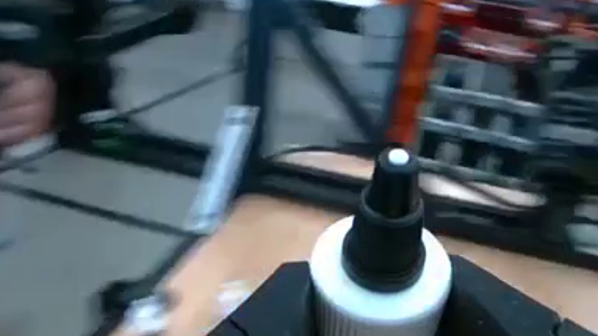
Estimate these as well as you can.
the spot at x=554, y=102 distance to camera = 15 inches
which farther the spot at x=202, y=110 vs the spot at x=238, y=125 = the spot at x=202, y=110
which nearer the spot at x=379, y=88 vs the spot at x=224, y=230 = the spot at x=224, y=230
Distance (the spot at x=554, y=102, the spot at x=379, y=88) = 86 inches
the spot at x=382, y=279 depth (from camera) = 3 inches
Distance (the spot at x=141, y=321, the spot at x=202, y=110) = 117 inches
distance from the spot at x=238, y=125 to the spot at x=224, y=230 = 5 inches
